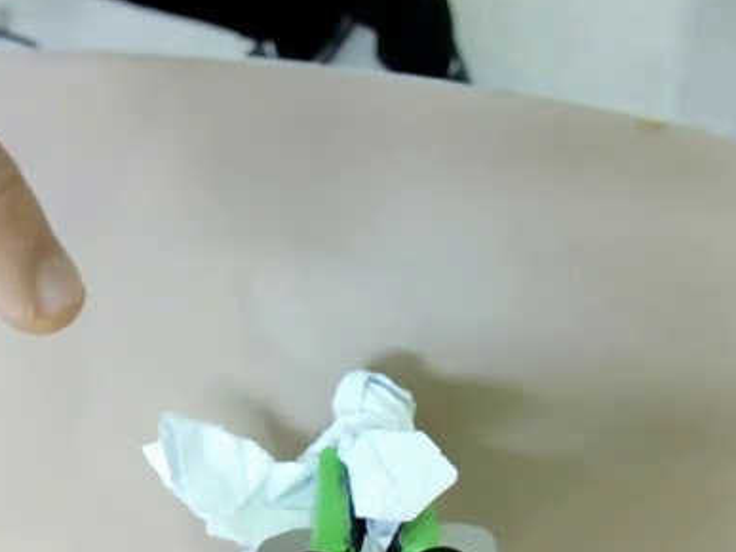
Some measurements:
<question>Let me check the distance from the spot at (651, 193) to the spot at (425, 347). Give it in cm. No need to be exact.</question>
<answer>I'd say 6 centimeters.</answer>
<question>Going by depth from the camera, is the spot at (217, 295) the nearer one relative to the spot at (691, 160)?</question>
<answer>nope</answer>
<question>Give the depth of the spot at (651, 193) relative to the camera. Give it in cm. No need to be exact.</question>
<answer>The spot at (651, 193) sits about 15 centimeters away.</answer>
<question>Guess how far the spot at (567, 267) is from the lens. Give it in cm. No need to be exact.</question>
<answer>It's about 16 centimeters away.</answer>
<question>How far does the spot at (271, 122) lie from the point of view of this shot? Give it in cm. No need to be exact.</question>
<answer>Estimated at 17 centimeters.</answer>
